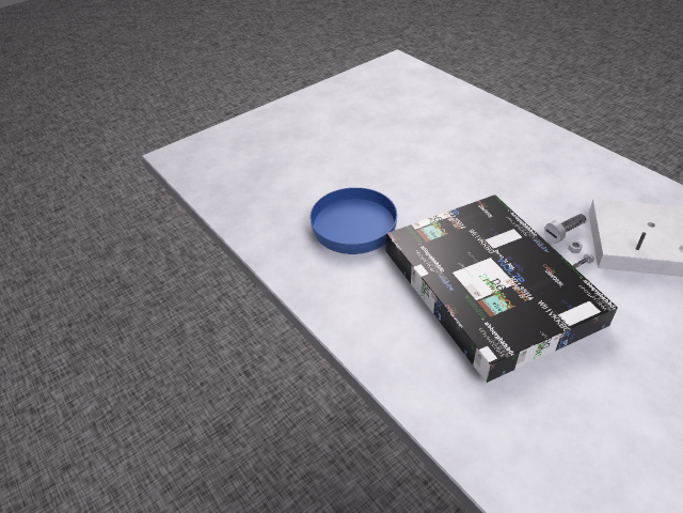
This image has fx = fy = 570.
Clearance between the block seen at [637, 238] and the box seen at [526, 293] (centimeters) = 5.8
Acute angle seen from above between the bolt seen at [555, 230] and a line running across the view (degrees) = 30
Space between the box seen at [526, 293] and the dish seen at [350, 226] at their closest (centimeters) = 1.0
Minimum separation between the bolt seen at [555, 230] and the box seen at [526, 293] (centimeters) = 3.4
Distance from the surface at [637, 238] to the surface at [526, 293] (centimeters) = 20.3
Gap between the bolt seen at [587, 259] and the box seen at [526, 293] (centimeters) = 1.9
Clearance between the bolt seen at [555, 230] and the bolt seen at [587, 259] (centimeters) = 3.6
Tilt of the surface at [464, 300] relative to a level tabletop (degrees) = 0
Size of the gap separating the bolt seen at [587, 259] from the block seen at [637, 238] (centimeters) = 0.6
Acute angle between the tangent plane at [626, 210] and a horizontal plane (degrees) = 0
